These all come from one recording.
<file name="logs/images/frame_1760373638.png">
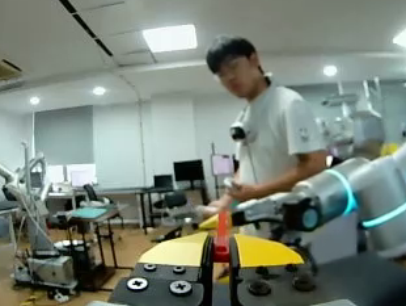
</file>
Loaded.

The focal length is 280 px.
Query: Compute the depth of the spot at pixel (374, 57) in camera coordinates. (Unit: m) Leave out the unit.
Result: 3.81
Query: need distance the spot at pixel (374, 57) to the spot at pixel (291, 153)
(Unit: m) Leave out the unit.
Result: 4.21
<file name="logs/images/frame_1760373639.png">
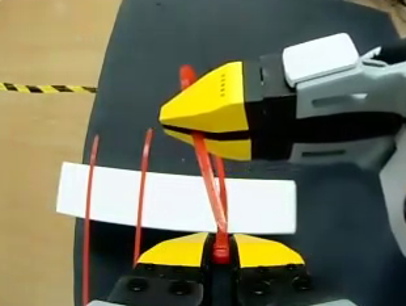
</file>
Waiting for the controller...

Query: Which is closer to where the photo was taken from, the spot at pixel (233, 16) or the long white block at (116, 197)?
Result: long white block at (116, 197)
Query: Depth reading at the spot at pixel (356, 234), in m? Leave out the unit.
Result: 0.40
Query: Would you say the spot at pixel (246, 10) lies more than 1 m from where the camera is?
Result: no
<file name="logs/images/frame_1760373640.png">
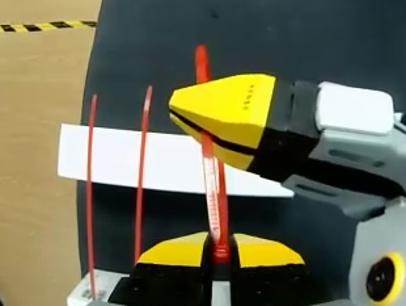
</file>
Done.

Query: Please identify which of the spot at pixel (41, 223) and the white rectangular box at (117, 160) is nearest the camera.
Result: white rectangular box at (117, 160)
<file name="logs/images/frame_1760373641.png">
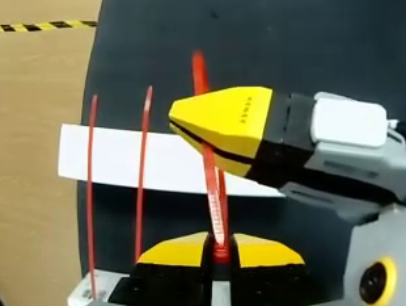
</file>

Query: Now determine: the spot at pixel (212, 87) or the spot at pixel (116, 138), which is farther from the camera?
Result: spot at pixel (212, 87)
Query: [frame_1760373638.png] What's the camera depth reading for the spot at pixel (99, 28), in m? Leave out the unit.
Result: 2.59
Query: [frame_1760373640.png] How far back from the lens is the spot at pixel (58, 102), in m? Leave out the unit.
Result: 1.16
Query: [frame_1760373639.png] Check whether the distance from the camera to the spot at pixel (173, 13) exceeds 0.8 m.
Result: no
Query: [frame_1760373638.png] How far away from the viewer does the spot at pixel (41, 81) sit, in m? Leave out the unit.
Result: 3.71
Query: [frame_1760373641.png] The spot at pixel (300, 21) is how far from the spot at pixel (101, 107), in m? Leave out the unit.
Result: 0.36
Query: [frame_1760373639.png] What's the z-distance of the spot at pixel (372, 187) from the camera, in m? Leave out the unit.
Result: 0.43
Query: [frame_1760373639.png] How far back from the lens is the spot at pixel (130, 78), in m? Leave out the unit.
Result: 0.47
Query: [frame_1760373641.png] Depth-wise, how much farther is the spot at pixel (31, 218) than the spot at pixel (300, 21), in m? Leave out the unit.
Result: 0.72
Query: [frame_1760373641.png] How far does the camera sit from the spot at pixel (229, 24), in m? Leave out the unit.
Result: 0.42
